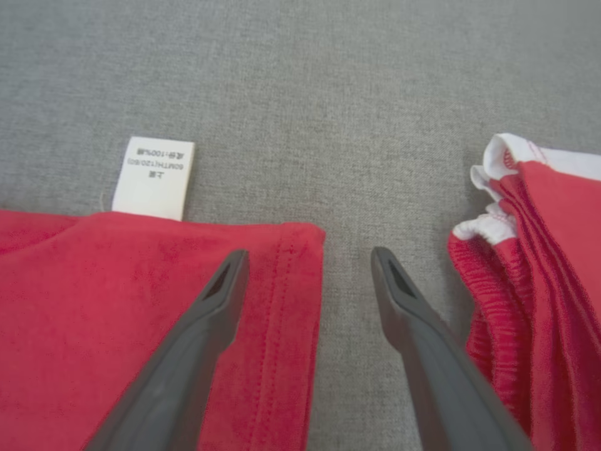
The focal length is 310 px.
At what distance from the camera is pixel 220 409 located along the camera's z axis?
108mm

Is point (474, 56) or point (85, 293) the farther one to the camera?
point (474, 56)

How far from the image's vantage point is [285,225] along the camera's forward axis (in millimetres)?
130

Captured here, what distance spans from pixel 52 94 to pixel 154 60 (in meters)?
0.048

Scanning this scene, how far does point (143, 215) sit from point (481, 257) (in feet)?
0.445

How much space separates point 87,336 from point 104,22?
0.152 meters

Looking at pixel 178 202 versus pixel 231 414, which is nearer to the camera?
pixel 231 414

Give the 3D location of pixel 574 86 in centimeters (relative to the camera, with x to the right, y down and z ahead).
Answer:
(17.0, -8.7, 18.1)

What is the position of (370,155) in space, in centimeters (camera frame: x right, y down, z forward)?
(3.3, -3.3, 14.6)

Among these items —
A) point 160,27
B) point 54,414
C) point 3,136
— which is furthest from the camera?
point 160,27

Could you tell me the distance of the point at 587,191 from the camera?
0.376ft

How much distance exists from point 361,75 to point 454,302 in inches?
4.79

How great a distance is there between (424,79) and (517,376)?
149 millimetres

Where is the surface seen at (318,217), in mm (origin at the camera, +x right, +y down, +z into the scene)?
(8, -3, 134)

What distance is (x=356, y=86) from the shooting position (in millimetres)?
159

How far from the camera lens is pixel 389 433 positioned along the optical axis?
11.1cm

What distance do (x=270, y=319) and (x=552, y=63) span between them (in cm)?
23.0

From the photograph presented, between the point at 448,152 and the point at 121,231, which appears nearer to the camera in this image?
the point at 121,231

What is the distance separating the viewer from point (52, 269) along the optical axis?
119mm

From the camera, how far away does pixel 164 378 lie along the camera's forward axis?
0.063 m

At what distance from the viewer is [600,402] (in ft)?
0.250

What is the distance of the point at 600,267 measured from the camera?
0.309 ft

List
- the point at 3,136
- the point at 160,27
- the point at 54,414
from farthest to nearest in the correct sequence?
the point at 160,27, the point at 3,136, the point at 54,414
